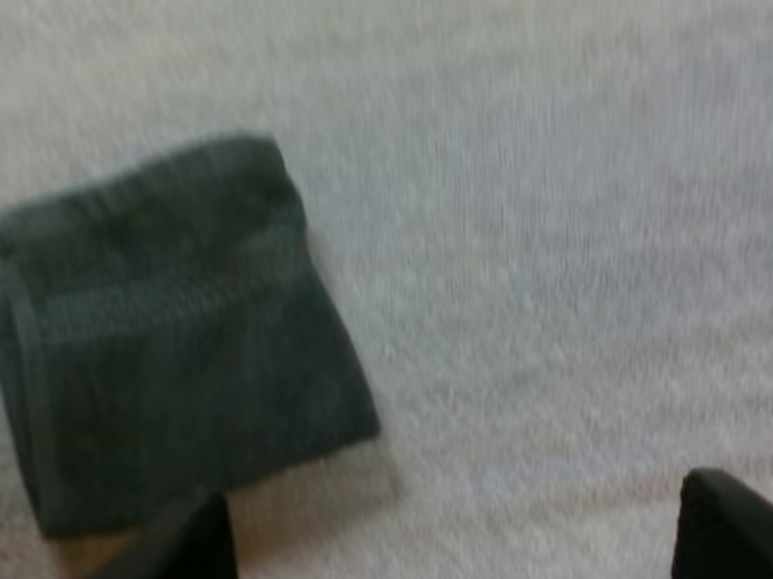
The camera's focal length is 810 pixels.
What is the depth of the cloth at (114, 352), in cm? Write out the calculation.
True size ≈ 13.6 cm
Opposite edges: (4, 391), (317, 281)
Size in the image = √((317 − 4)² + (391 − 281)²) = 332 px
Distance from the camera = focal length × true size / size in the image = 810 × 13.6 / 332 = 33.2 cm
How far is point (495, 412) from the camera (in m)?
0.369
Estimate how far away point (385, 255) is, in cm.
38.1
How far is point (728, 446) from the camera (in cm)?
37.3
